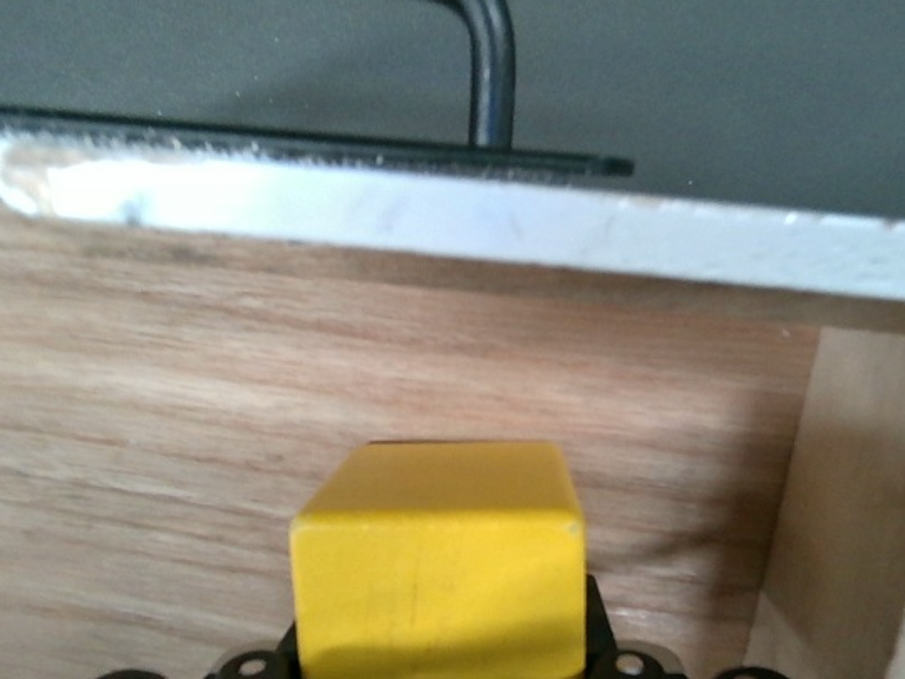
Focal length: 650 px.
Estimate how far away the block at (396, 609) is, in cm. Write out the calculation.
True span ≈ 5.1 cm
Endpoints: (295, 609), (584, 609)
Span in pixels = 584 - 295 = 289 px
Distance = focal length × true span / span in pixels = 650 × 5.1 / 289 = 11.5 cm
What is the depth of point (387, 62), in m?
0.23
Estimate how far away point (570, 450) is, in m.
0.16
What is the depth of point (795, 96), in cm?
23.2
